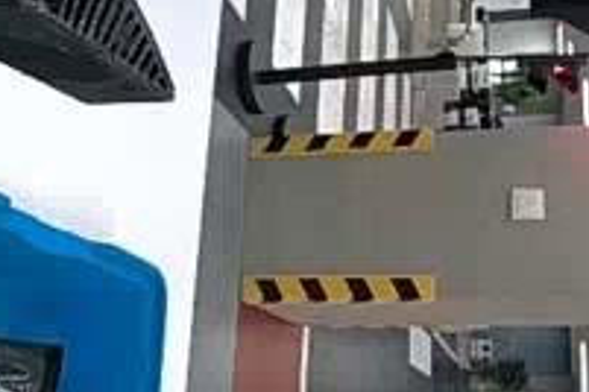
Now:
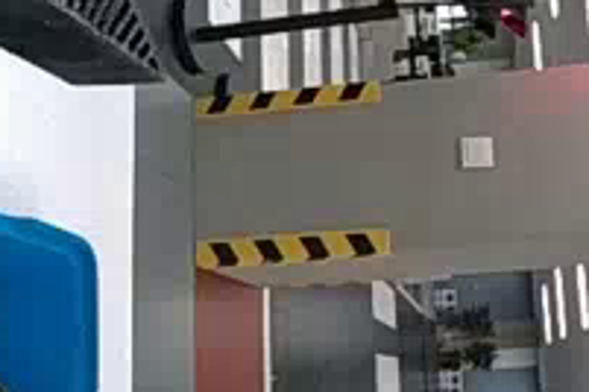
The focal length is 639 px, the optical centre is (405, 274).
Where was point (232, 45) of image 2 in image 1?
[292, 88]
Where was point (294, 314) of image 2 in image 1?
[331, 355]
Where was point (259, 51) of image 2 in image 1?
[316, 95]
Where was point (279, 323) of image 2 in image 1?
[316, 362]
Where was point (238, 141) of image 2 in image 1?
[293, 181]
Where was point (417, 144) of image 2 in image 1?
[468, 193]
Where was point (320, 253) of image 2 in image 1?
[365, 295]
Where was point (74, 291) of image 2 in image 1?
[143, 320]
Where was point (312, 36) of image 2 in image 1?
[367, 83]
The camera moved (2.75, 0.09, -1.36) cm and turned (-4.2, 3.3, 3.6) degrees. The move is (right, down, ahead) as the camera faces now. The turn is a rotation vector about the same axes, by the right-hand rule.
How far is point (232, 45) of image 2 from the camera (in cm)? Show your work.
Same point in image 1: (292, 88)
Lens distortion: small
Without the rotation = (292, 88) rotated by (4.2, -3.3, -3.6) degrees = (237, 42)
Shift in x = 237 − 232 = 5 px, too small to triangulate
Depth ≈ 325.3 cm
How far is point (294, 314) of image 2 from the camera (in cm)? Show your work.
Same point in image 1: (331, 355)
Lens distortion: small
Without the rotation = (331, 355) rotated by (4.2, -3.3, -3.6) degrees = (298, 314)
Shift in x = 298 − 294 = 4 px, too small to triangulate
Depth ≈ 416.0 cm
